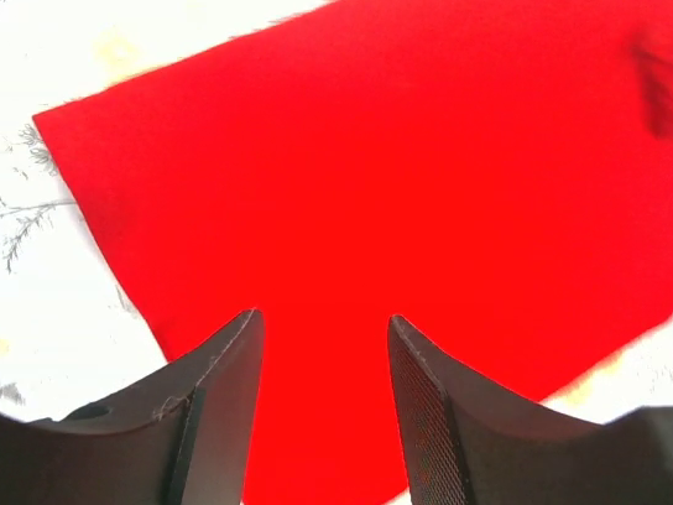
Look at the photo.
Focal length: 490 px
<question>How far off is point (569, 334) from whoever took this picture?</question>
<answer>The depth is 387 millimetres.</answer>
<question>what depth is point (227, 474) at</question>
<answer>100 millimetres.</answer>
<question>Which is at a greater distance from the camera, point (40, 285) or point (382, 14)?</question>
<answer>point (382, 14)</answer>
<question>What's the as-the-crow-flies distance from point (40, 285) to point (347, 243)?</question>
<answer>Roughly 172 millimetres.</answer>
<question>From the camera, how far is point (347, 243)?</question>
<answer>It's 303 millimetres away.</answer>
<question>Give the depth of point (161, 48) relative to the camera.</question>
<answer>Maybe 250 millimetres.</answer>
